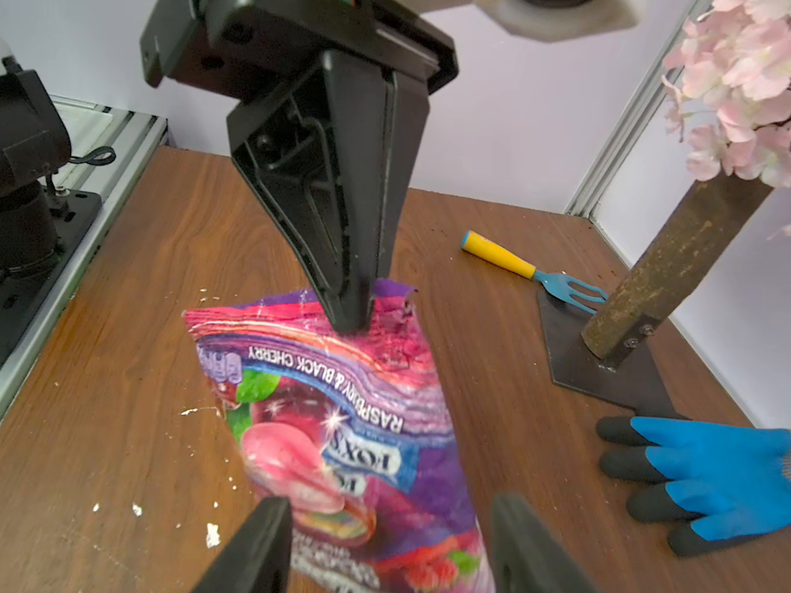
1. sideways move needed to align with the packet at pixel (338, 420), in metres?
0.013 metres left
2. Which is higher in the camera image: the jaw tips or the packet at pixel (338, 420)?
the packet at pixel (338, 420)
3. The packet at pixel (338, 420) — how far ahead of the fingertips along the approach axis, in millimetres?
44 millimetres
